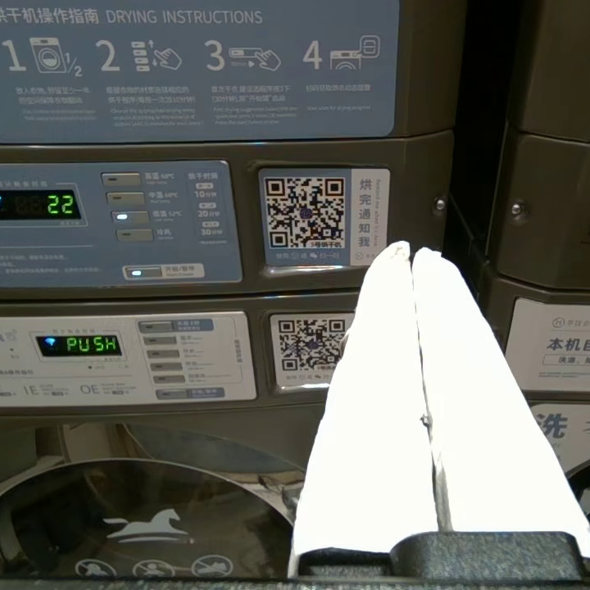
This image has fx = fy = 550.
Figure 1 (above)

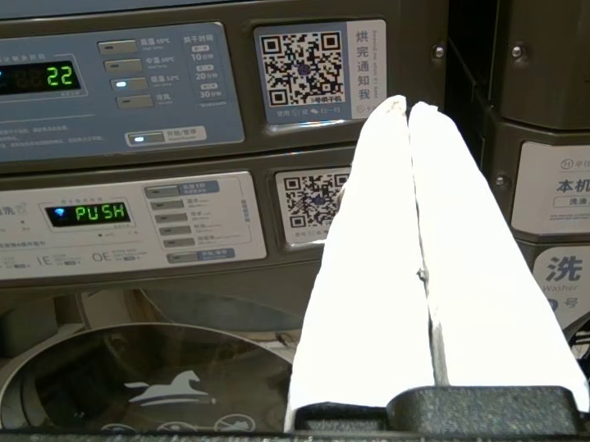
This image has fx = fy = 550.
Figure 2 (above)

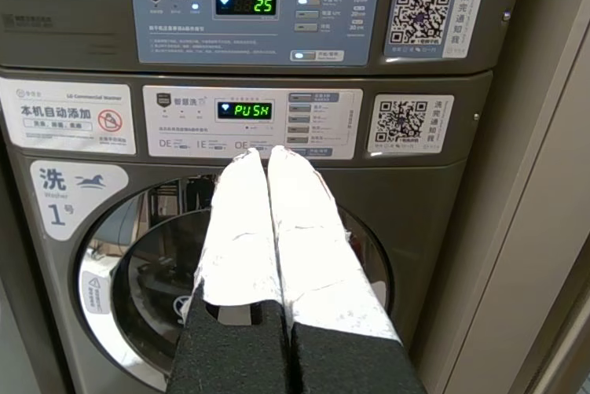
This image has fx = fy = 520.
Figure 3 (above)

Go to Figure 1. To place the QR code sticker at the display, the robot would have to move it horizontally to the left in the image.
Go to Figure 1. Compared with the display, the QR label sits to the right in the photo.
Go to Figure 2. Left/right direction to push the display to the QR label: right.
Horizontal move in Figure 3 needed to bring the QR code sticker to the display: left.
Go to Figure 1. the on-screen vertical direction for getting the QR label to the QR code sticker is up
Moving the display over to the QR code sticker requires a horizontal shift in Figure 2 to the right.
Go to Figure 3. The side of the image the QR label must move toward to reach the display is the left.
